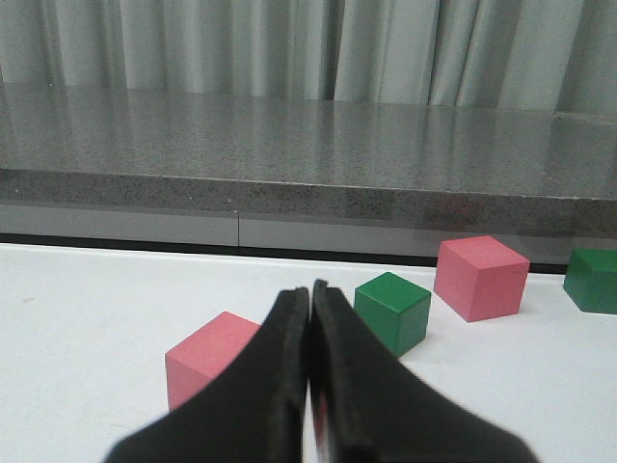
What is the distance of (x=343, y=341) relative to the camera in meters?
0.090

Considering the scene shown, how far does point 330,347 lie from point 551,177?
0.586 m

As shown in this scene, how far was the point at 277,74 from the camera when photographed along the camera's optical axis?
115.1 centimetres

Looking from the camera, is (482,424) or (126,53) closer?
(482,424)

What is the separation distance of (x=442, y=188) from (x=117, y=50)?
0.927 metres

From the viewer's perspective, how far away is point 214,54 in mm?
1123

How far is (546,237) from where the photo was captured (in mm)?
543

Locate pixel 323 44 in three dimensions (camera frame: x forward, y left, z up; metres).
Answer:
(1.101, -0.033, 0.383)

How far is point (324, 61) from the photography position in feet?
3.678

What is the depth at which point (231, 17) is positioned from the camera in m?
1.114

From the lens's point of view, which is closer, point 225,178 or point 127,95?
point 225,178

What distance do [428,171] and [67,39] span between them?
92.3 centimetres

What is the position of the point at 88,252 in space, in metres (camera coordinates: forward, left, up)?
(0.563, 0.261, -0.050)

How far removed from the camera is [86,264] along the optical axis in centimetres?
53.6

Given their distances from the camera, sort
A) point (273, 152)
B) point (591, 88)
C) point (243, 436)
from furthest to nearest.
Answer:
point (591, 88), point (273, 152), point (243, 436)

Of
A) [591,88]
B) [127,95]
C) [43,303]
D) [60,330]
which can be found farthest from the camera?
[591,88]

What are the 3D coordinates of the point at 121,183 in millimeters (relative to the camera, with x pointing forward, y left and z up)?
(537, 212, 30)

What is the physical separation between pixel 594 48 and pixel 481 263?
0.945m

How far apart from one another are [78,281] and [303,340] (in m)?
0.474

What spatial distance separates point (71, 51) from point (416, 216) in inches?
37.47

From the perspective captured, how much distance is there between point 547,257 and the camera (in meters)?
0.554

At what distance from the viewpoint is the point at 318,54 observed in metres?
1.106

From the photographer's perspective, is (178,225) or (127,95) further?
(127,95)
